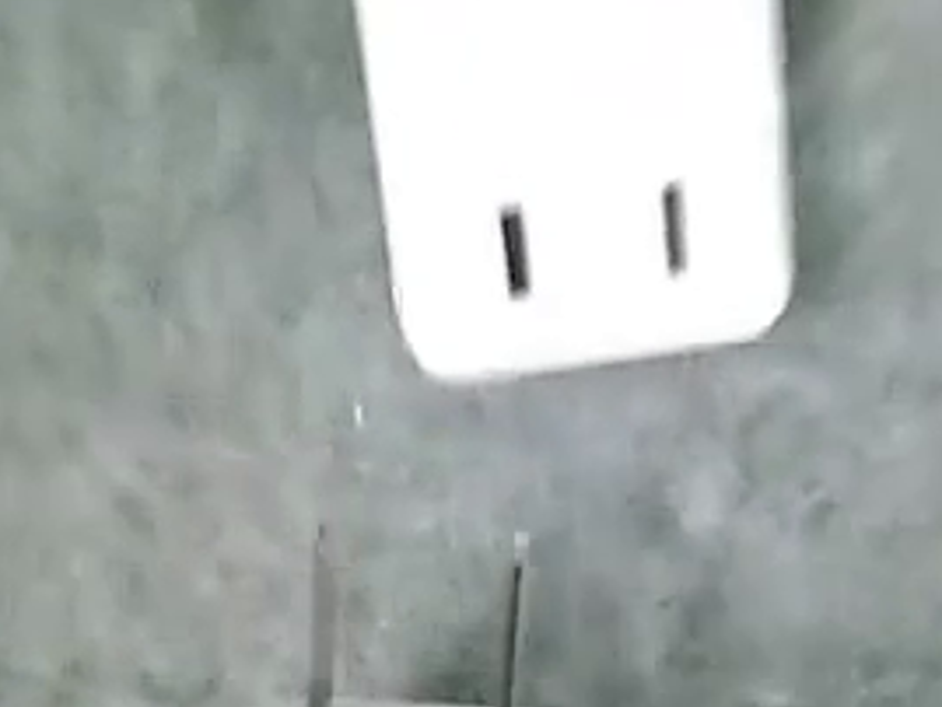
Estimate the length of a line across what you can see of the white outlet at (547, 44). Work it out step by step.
Actual size ≈ 3.1 cm
Opposite edges: (365, 56), (777, 31)
Apparent size = √((777 − 365)² + (56 − 31)²) = 413 px
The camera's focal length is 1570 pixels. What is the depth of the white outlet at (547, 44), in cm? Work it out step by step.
Depth = focal length × actual size / apparent size = 1570 × 3.1 / 413 = 11.8 cm
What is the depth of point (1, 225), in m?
0.138
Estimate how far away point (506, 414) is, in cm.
14.8
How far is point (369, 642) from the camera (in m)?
0.157
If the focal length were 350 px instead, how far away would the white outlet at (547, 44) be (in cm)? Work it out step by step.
Depth = focal length × actual size / apparent size = 350 × 3.1 / 413 = 2.6 cm
